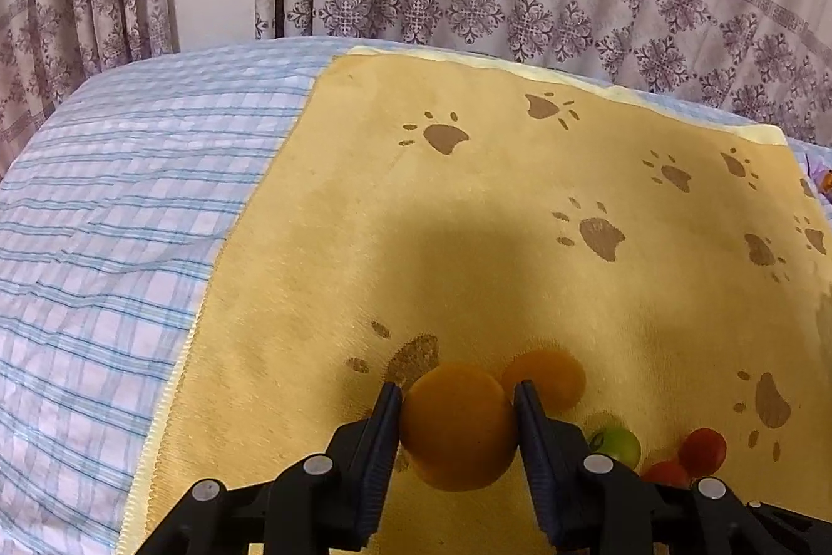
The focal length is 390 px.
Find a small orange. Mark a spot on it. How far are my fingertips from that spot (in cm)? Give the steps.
Where the fingertips would meet: pixel (457, 394), depth ≈ 13.1 cm
Small orange: pixel (456, 418), depth ≈ 10.7 cm
Forward = object depth - fingertip depth = 10.7 - 13.1 = -2.4 cm
Right of the fingertips ≈ 0.0 cm
Down from the fingertips ≈ 0.1 cm
Straight-line distance = sqrt(forward^2 + right^2 + down^2) = sqrt((-2.4)^2 + 0.0^2 + 0.1^2) = 2.4 cm
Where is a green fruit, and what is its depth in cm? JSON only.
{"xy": [620, 443], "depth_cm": 16.6}
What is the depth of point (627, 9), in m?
0.544
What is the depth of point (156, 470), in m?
0.132
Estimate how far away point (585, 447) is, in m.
0.085
